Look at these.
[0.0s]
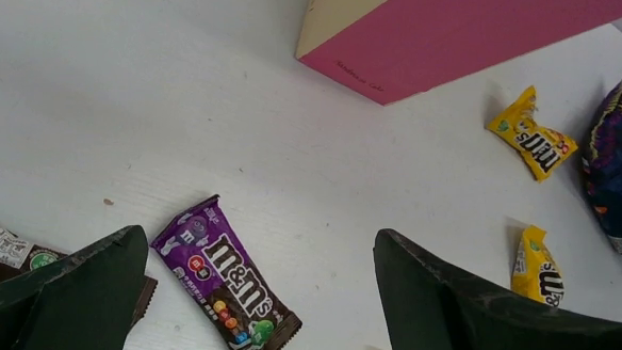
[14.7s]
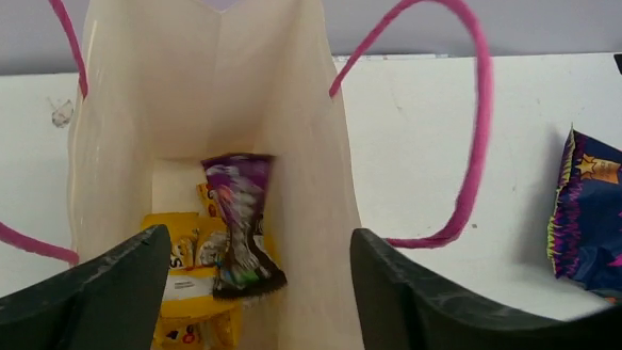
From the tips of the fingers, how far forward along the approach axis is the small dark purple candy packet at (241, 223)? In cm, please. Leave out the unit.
12.5
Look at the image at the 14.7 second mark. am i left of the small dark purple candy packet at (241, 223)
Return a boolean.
False
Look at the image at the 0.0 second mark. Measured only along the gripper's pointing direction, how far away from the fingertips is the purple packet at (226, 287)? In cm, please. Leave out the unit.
5.9
